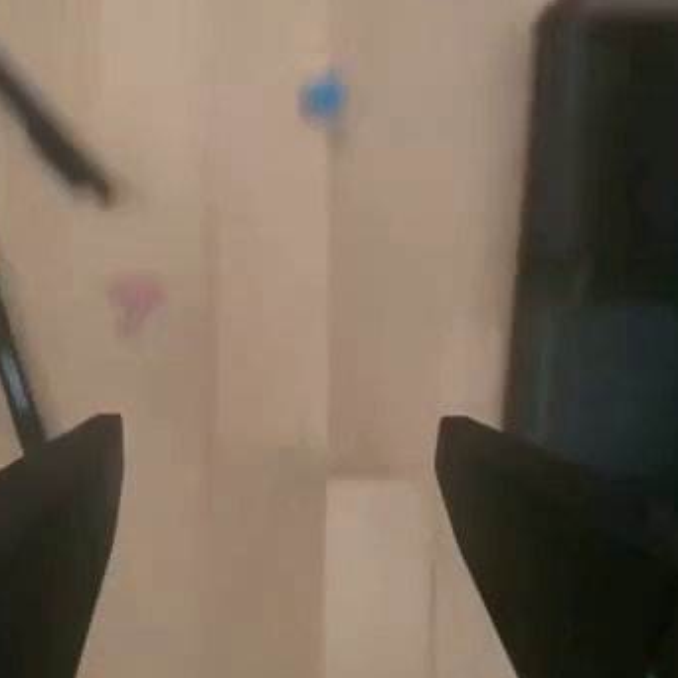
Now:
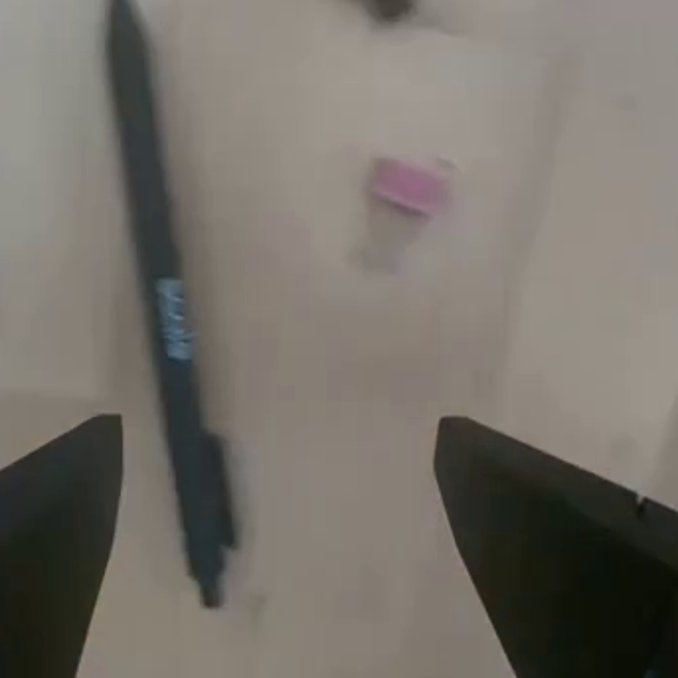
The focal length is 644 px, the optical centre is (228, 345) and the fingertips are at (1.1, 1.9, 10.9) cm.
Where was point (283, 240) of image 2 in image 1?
[74, 331]
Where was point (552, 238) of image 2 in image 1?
[228, 310]
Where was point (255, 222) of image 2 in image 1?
[56, 323]
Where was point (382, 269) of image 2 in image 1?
[135, 342]
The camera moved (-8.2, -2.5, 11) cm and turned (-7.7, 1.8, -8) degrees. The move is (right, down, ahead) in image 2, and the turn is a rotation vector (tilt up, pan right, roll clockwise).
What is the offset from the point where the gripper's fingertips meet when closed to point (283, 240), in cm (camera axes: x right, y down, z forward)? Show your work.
In image 1: (74, 331)
Lens distortion: small
Corrected for the turn = (74, 331) rotated by (7.7, -1.8, 8) degrees = (60, 220)
Parallax in x = 60 - 283 = -223 px
Pixels from centre = 60 - 228 = -168 px
Depth = (focal length * move right - pixels from centre * move ahead) / parallax = (644 * (-8.2) - (-168) * 11) / (-223) = (-5280.8 - (-1848)) / (-223) = -3432.8 / (-223) = 15.4 cm
Right of the camera = (x - centre x) * depth / focal length = (283 - 228) * 15.4 / 644 = 1.3 cm
Down from the camera = (y - centre y) * depth / focal length = (240 - 345) * 15.4 / 644 = -2.5 cm
Offset = (right, down, depth) - fingertips = (1.3, -2.5, 15.4) - (1.1, 1.9, 10.9) = (0.2, -4.4, 4.5) cm
Between the fingers? no
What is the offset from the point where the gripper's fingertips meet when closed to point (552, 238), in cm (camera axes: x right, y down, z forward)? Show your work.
In image 1: (228, 310)
Lens distortion: small
Corrected for the turn = (228, 310) rotated by (7.7, -1.8, 8) degrees = (219, 221)
Parallax in x = 219 - 552 = -333 px
Pixels from centre = 219 - 228 = -9 px
Depth = (focal length * move right - pixels from centre * move ahead) / parallax = (644 * (-8.2) - (-9) * 11) / (-333) = (-5280.8 - (-99)) / (-333) = -5181.8 / (-333) = 15.6 cm
Right of the camera = (x - centre x) * depth / focal length = (552 - 228) * 15.6 / 644 = 7.8 cm
Down from the camera = (y - centre y) * depth / focal length = (238 - 345) * 15.6 / 644 = -2.6 cm
Offset = (right, down, depth) - fingertips = (7.8, -2.6, 15.6) - (1.1, 1.9, 10.9) = (6.7, -4.5, 4.7) cm
Between the fingers? no
